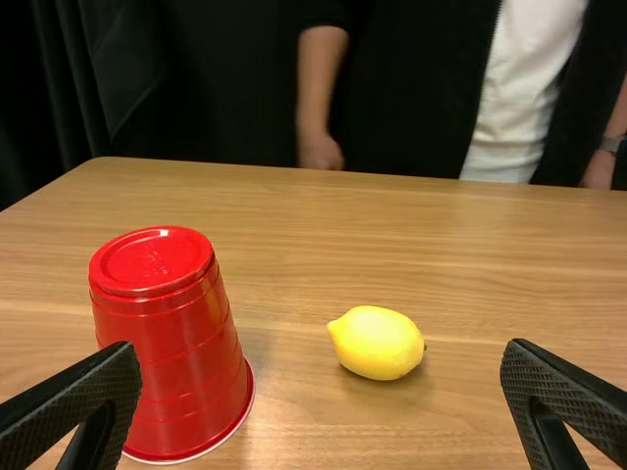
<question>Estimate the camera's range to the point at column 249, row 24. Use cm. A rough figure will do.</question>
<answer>about 57 cm</answer>
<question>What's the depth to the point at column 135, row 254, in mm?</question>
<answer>about 204 mm</answer>
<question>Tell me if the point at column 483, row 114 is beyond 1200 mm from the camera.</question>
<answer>no</answer>
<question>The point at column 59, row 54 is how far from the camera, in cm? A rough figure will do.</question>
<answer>about 64 cm</answer>
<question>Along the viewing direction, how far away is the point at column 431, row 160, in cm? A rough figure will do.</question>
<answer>about 63 cm</answer>
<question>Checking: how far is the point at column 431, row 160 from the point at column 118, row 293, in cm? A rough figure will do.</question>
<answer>about 55 cm</answer>
